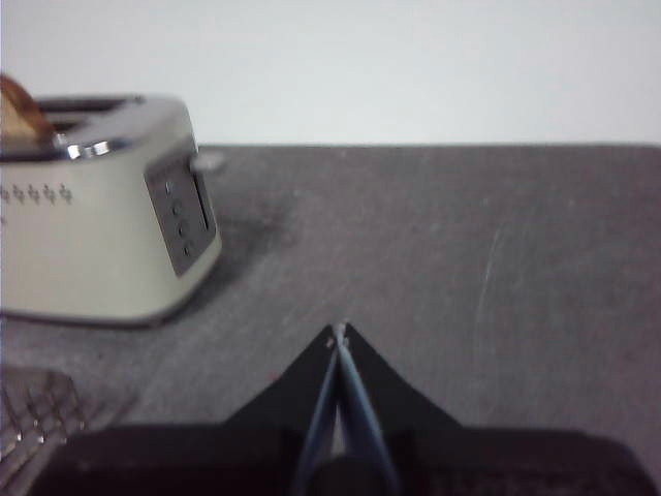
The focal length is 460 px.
Prompt: Must the jaws be moved left so they line up with the rack at (x=32, y=420)? Yes or no?
Response: yes

Prompt: For the next grasp on the toaster at (x=98, y=207), shift left or shift right?
Response: Should be left.

Prompt: Tool tip moves 8 centimetres along its heading. Still short of the rack at (x=32, y=420) afterwards? Yes or no?
Response: yes

Prompt: If the hand keeps moving straight where it points, how far until the fingertips are level with the toaster at (x=98, y=207)?
Response: Still 23.3 centimetres.

